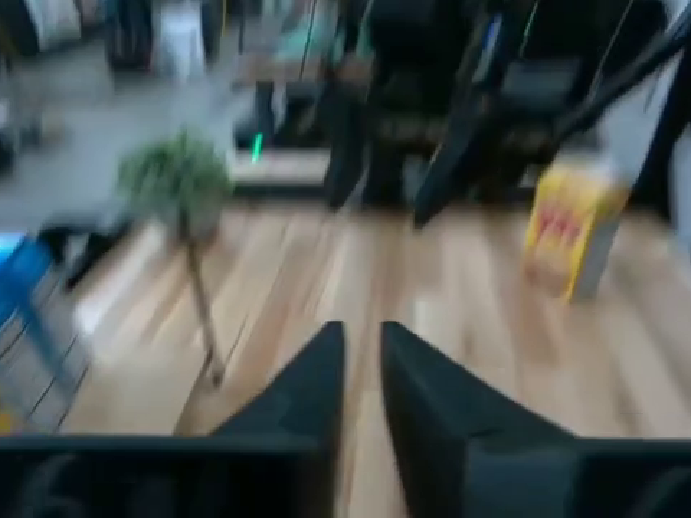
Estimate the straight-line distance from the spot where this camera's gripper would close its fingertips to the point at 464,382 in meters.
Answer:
0.037

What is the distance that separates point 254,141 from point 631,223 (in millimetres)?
1711

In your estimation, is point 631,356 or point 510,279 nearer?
point 631,356

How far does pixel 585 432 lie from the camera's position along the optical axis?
37.6 centimetres

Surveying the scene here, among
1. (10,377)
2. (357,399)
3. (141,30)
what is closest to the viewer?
(10,377)

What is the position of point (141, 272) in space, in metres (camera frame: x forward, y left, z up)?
(0.587, 0.262, -0.017)

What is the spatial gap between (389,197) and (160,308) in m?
0.361

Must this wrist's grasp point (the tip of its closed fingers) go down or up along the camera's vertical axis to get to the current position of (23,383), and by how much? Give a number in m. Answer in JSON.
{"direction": "down", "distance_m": 0.061}

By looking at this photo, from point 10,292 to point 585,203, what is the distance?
0.486 meters

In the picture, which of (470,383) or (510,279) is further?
(510,279)

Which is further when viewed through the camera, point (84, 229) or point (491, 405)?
point (84, 229)

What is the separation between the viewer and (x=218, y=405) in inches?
16.03

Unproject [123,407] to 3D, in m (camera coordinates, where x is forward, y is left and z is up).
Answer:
(0.349, 0.172, -0.115)

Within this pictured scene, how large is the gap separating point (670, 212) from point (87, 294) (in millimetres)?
760

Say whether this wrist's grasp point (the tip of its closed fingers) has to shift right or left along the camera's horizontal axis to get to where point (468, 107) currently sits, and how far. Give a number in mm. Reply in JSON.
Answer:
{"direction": "right", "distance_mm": 68}

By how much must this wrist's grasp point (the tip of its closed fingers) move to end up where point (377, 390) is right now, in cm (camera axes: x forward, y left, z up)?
(30.5, -2.3, -9.7)

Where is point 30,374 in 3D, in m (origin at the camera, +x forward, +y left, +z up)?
(0.298, 0.210, -0.077)

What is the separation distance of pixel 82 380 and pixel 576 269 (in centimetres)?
47.9

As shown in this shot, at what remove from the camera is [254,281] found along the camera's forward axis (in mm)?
564

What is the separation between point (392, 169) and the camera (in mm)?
677

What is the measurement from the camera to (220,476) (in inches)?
1.38

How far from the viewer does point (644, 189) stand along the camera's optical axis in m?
0.652

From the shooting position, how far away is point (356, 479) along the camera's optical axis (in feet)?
1.130

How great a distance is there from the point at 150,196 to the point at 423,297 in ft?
1.162

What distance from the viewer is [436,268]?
0.576 metres

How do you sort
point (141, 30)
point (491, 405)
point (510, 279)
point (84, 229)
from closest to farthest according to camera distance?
point (491, 405) < point (510, 279) < point (84, 229) < point (141, 30)

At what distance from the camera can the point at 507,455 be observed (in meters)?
0.049
